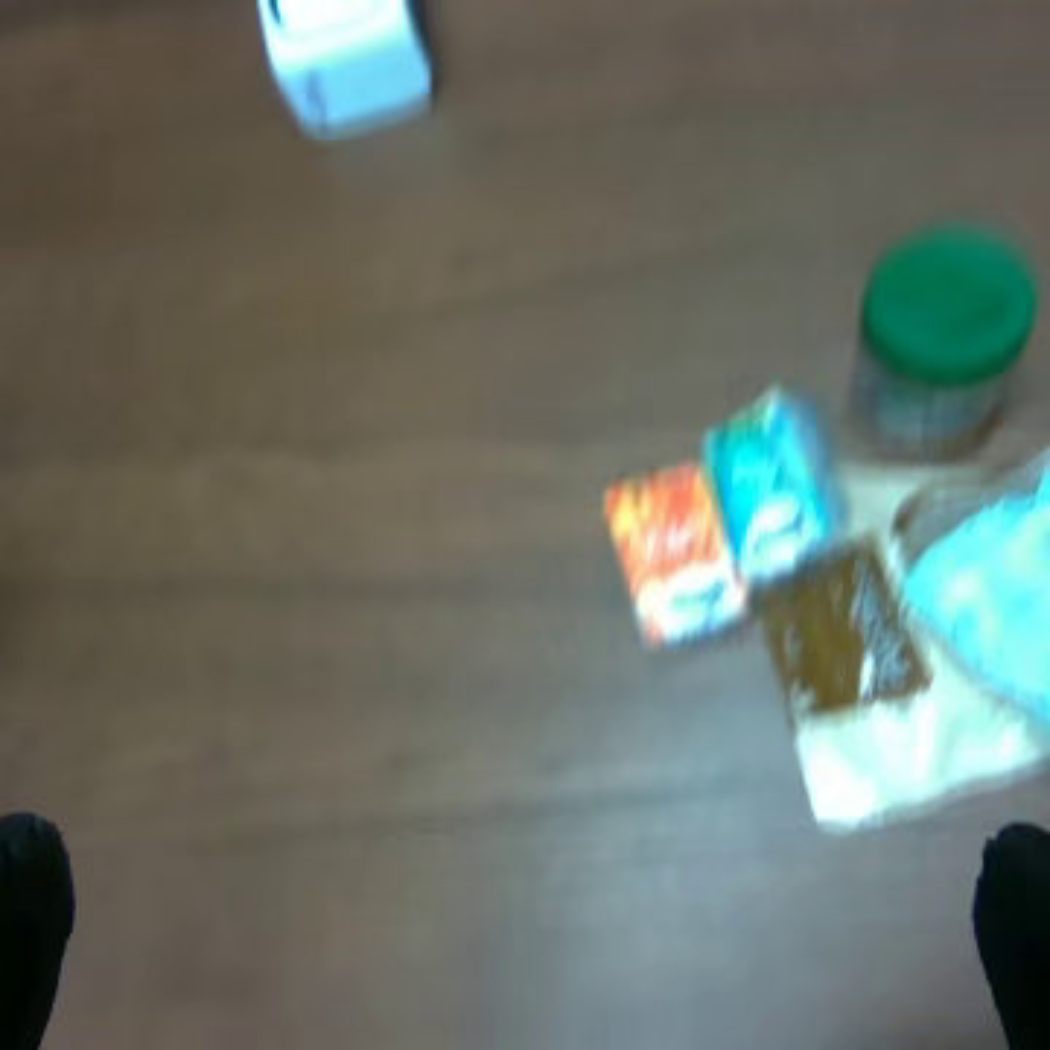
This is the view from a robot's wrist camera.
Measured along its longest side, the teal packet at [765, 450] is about 7.5cm.
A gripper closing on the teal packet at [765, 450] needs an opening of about 5.0cm.
